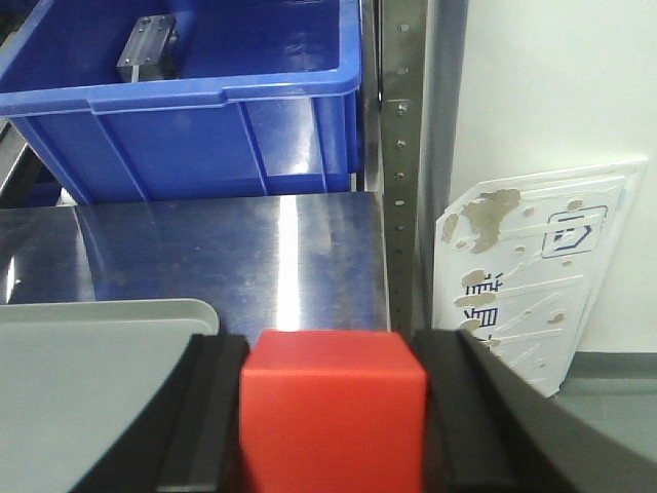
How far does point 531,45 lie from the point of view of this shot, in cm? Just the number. 66.1
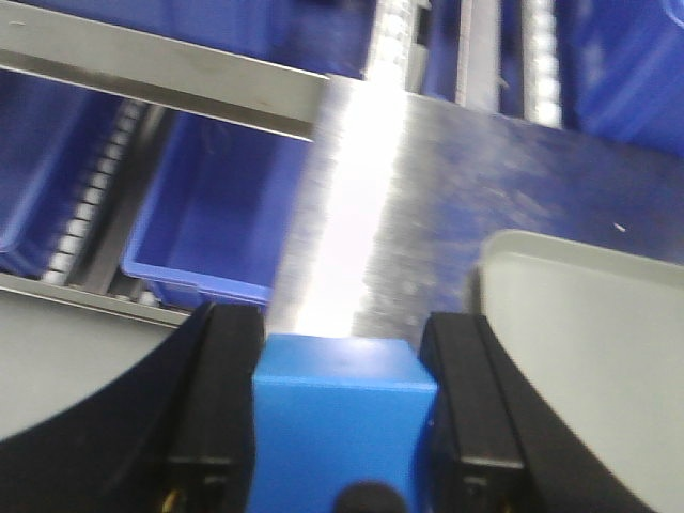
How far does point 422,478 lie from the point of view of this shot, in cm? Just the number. 9.4
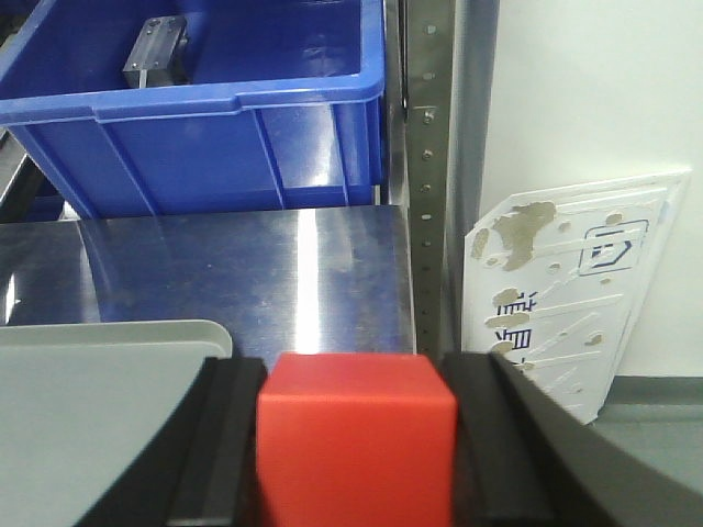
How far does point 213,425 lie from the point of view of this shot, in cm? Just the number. 8.9
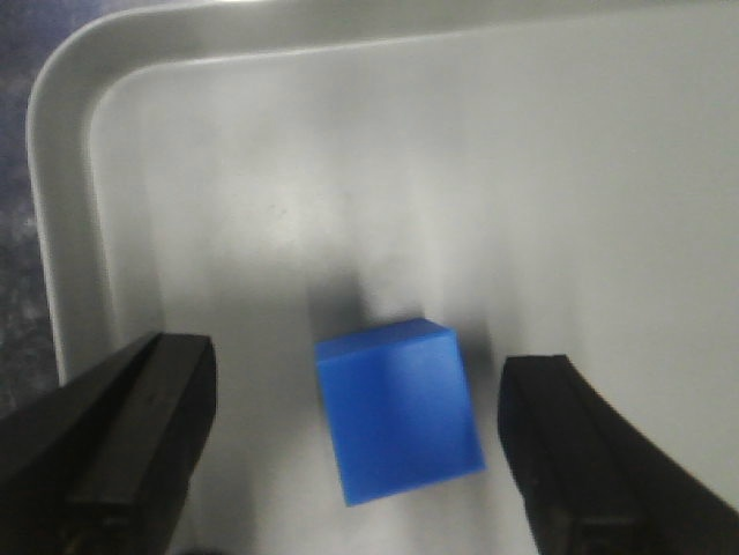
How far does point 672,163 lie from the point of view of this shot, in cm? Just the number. 19.3
